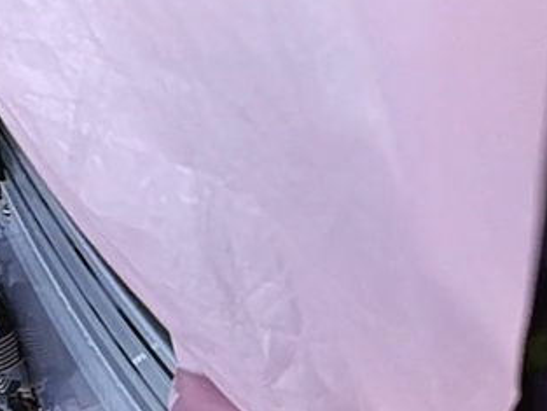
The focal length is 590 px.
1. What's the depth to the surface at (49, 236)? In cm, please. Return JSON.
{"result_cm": 35.1}
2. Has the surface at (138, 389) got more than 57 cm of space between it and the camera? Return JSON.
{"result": false}
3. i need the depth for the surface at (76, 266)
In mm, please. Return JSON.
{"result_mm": 312}
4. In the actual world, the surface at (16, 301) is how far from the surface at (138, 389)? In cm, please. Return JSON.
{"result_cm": 42.9}
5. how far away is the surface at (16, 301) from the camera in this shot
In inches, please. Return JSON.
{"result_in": 24.8}
